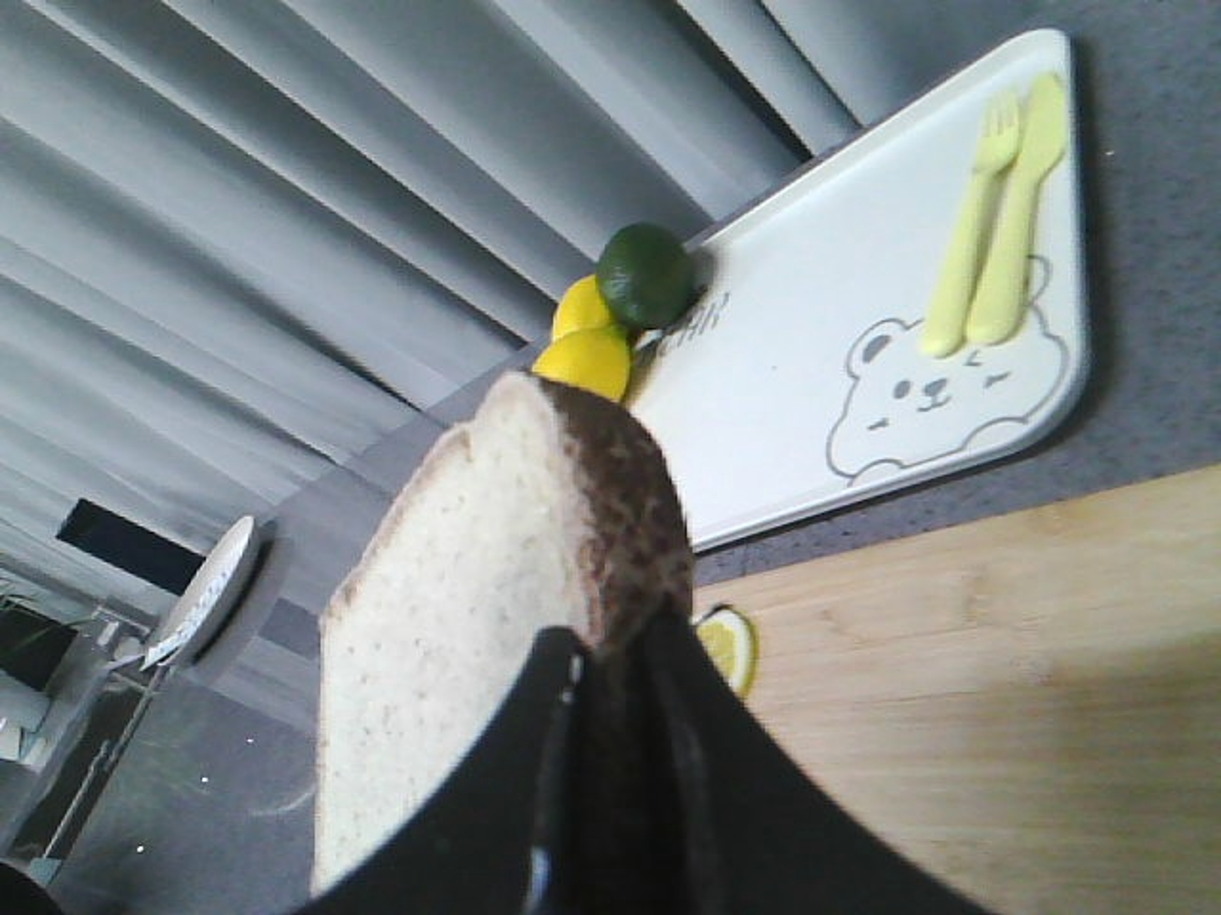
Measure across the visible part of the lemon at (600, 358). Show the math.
Real size ~ 5.3 cm
Edges: (553, 342), (629, 368)
Apparent size = sqrt((629 - 553)**2 + (368 - 342)**2) = 80 px
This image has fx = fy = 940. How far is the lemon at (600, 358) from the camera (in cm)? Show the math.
Distance from the camera = focal length * real size / apparent size = 940 * 5.3 / 80 = 62.3 cm
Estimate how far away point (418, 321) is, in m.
0.90
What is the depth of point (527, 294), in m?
0.86
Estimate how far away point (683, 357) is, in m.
0.60
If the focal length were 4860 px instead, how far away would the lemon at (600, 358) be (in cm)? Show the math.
Distance from the camera = focal length * real size / apparent size = 4860 * 5.3 / 80 = 322.0 cm
